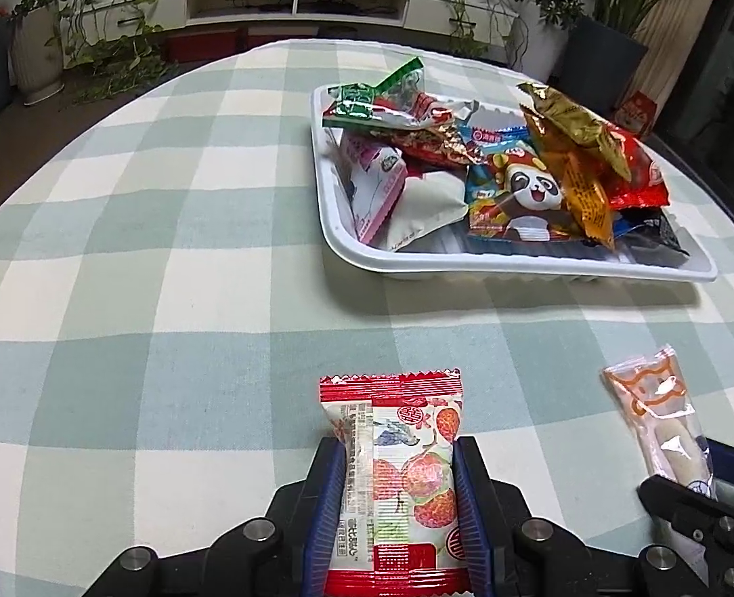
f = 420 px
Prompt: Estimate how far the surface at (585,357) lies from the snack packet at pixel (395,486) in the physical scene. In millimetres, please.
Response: ~136 mm

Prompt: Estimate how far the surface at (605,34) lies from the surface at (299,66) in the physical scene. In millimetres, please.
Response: ~2036 mm

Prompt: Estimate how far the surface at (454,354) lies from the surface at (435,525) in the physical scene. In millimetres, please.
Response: ~93 mm

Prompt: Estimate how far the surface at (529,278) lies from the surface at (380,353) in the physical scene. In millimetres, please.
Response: ~99 mm

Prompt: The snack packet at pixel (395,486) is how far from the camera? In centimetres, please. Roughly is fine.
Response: ~10 cm

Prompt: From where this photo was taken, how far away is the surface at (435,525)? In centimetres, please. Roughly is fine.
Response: ~10 cm

